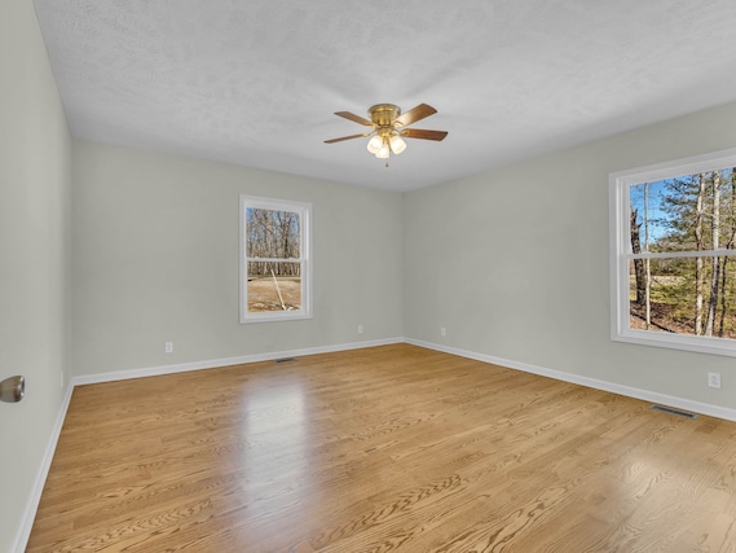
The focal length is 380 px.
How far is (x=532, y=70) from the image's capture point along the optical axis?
2.66m

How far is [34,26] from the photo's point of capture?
6.33ft

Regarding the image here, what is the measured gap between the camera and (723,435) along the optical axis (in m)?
2.86

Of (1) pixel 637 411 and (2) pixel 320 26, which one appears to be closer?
(2) pixel 320 26

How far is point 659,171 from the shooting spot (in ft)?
11.8

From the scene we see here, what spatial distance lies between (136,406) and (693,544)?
3774 mm

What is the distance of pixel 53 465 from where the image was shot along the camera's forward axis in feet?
7.16

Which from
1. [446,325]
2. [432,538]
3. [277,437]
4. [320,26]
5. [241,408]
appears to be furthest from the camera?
[446,325]

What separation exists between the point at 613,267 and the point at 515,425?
1.98 meters

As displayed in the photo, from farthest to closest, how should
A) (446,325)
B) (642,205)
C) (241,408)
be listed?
(446,325) > (642,205) > (241,408)

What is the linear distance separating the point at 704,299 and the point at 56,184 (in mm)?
5385

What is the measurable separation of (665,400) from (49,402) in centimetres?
489

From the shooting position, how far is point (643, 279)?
3807 millimetres

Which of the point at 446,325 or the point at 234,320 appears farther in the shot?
the point at 446,325

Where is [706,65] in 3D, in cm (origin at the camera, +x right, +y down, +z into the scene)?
(225, -141, 262)

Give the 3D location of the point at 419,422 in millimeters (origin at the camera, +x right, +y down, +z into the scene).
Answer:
(403, 1159, 3002)

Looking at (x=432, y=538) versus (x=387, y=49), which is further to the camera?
(x=387, y=49)

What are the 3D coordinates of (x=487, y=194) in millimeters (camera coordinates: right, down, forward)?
(1566, -1081, 5067)

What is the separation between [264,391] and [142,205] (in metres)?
2.49

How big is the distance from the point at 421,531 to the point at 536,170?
13.3 feet

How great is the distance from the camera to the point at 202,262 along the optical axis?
14.7ft

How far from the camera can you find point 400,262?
6.42 metres

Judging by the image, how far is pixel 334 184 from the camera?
565cm
